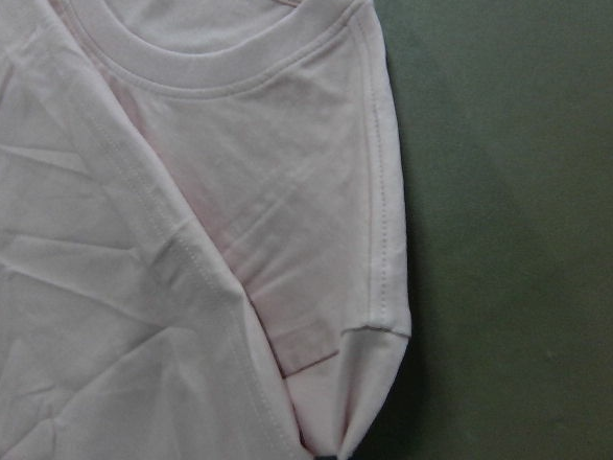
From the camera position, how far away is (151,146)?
21.9cm

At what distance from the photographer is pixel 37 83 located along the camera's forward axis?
0.757ft

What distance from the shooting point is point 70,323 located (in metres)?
0.220

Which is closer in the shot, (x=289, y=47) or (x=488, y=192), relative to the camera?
(x=488, y=192)

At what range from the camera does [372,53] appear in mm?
198

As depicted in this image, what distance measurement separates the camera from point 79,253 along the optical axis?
221 mm

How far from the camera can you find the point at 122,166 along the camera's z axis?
21.5 centimetres

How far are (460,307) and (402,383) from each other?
1.43 inches

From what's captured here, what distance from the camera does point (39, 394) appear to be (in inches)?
8.69

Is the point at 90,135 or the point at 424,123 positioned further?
the point at 90,135

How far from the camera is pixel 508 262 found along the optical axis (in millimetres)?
181

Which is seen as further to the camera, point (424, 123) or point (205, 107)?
point (205, 107)

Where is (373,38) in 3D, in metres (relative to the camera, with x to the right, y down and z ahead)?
(0.028, -0.079, 0.199)

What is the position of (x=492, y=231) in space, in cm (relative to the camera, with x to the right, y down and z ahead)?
(7.0, 0.1, 18.3)

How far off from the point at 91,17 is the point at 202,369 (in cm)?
17.4

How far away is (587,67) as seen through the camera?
0.181 meters

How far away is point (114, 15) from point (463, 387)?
225 mm

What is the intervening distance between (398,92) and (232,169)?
7.6 cm

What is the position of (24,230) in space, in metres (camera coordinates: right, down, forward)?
(-0.135, 0.000, 0.229)

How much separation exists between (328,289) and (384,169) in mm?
53

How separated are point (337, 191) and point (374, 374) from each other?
7.2 cm
